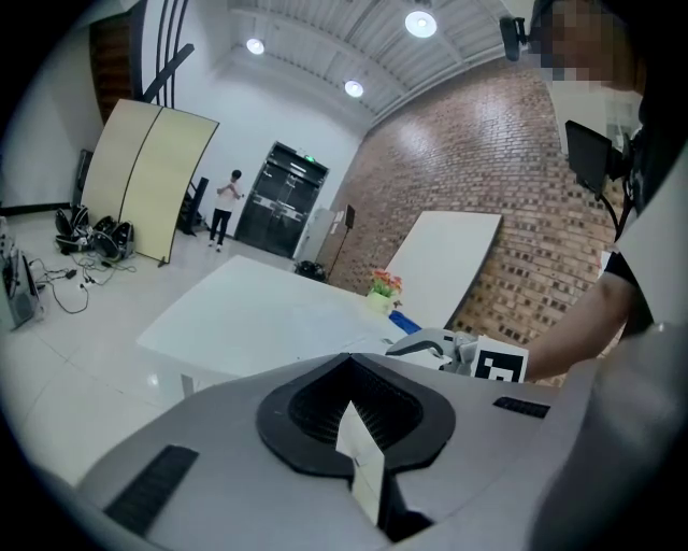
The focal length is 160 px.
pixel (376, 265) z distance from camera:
90.0 inches.
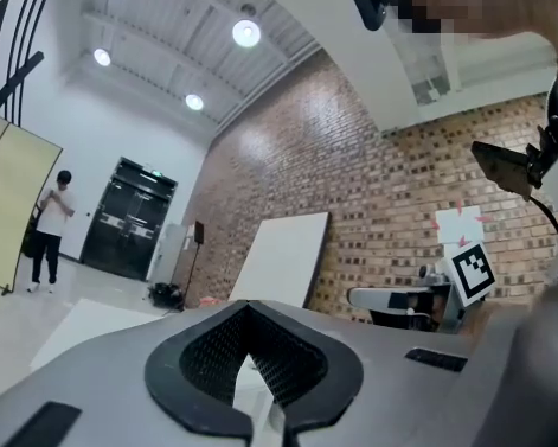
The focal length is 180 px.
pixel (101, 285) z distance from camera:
97.8 inches.
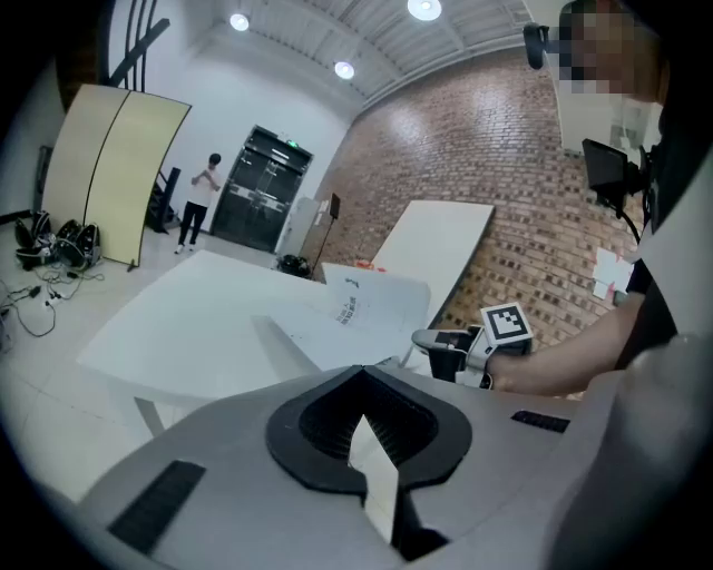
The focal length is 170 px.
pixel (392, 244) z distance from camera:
64.7 inches.
